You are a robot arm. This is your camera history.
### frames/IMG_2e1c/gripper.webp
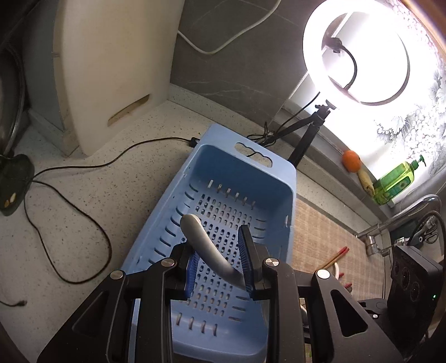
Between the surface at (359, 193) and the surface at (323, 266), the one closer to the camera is the surface at (323, 266).
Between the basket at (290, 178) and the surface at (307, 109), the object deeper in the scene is the surface at (307, 109).
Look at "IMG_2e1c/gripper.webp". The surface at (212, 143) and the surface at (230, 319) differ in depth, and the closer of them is the surface at (230, 319).
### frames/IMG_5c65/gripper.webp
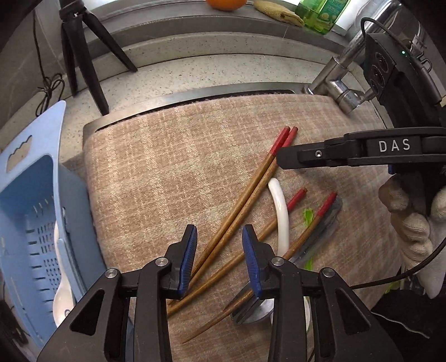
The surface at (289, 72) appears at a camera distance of 27.4 cm.
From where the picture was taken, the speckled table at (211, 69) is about 24.1 cm away.
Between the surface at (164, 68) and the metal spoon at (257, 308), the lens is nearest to the metal spoon at (257, 308).
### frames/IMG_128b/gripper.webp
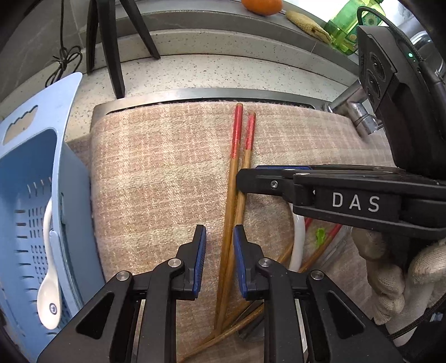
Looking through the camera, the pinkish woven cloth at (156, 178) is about 13.0 cm away.
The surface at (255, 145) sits 15.7 cm from the camera.
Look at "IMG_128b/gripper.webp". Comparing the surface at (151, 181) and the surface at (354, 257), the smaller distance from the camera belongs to the surface at (151, 181).
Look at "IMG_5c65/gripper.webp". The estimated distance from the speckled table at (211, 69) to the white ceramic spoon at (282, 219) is 25.5 cm.
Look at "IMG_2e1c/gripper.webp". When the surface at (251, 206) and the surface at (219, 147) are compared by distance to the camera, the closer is the surface at (219, 147).
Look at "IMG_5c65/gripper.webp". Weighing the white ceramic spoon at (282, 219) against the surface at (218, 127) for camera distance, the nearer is the white ceramic spoon at (282, 219).
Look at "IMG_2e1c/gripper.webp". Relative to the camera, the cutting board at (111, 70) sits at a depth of 19.0 cm.
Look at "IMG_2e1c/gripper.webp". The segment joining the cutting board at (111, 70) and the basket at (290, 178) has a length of 35.9 cm.
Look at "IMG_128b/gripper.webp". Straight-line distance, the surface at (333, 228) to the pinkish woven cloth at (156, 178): 18.1 cm.
